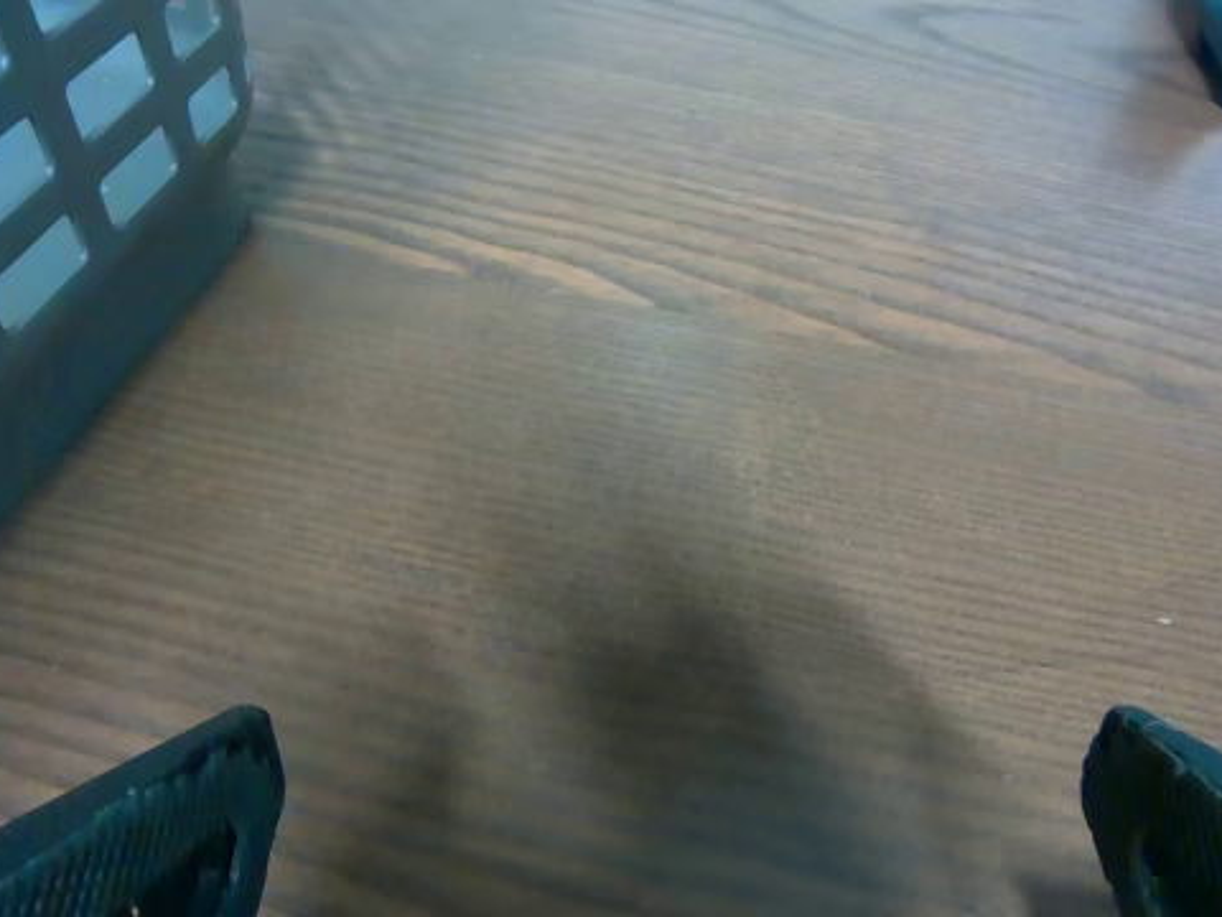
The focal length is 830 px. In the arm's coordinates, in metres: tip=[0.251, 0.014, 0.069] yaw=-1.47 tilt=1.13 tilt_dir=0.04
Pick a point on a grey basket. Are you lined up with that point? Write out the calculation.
Grey basket: pixel (54, 110)
Spot straight below the gripper: (621, 893)
Offset right in the picture ~ -0.122 m
Offset up in the picture ~ 0.117 m
Picture right, in the arm's axes = (cos(yaw), sin(yaw)) = (cos(-1.47), sin(-1.47)) = (0.101, -0.995)
Picture up, in the arm's axes = (-sin(yaw), cos(yaw)) = (0.995, 0.101)
Move = offset right * picture right + offset up * picture up = -0.122 * (0.101, -0.995) + 0.117 * (0.995, 0.101) = (0.104, 0.133) m
New position = tip + move = (0.251, 0.014) + (0.104, 0.133) = (0.355, 0.147) m
Distance to move = sqrt(0.104**2 + 0.133**2) = 0.169 m
Lined up (within 0.02 m)? 0.169 >= 0.02, so no
